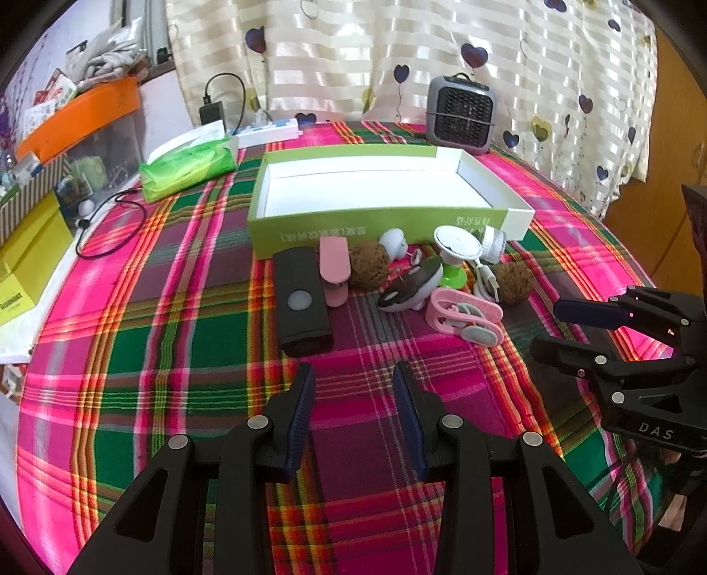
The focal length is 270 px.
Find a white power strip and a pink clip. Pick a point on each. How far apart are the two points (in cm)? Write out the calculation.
White power strip: at (281, 130), depth ≈ 38.8 cm
Pink clip: at (335, 264), depth ≈ 15.9 cm
Difference in the image plane ≈ 29.1 cm
Depth difference = 38.8 - 15.9 = 22.9 cm
Distance = √(difference in the image plane² + depth difference²) = √(29.1² + 22.9²) = 37.0 cm
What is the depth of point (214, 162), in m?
0.278
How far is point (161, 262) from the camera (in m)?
0.195
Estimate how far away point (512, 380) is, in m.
0.135
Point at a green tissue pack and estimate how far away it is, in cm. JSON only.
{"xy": [180, 170], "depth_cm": 26.9}
